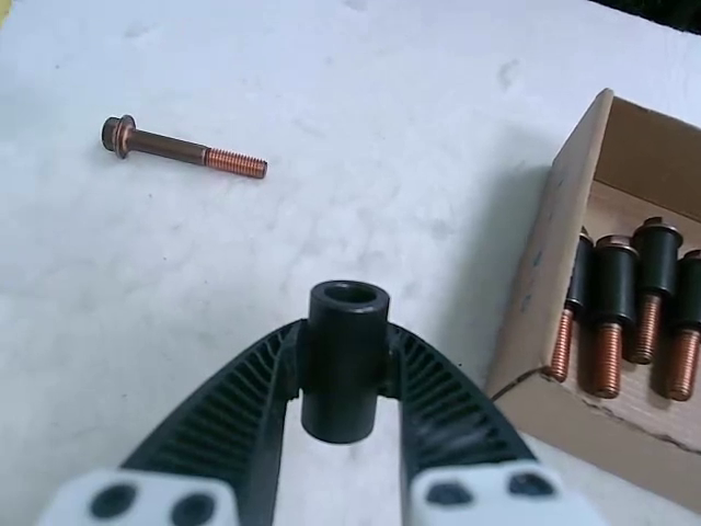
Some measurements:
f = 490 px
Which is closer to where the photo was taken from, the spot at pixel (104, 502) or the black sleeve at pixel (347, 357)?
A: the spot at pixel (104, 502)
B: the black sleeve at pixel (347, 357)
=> A
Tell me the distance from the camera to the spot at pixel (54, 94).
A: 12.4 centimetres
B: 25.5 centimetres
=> B
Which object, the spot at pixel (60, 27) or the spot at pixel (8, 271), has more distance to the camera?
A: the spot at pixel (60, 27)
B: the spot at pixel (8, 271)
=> A
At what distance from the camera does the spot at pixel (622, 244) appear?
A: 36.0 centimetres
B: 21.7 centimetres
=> B
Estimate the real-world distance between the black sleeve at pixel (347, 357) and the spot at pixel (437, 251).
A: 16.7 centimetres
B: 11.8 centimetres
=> B
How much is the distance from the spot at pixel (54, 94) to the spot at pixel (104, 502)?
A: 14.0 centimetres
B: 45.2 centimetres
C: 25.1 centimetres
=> C
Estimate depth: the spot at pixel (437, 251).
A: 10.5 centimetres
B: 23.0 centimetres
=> B
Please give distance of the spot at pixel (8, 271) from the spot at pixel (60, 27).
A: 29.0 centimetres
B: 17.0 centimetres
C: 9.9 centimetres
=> B
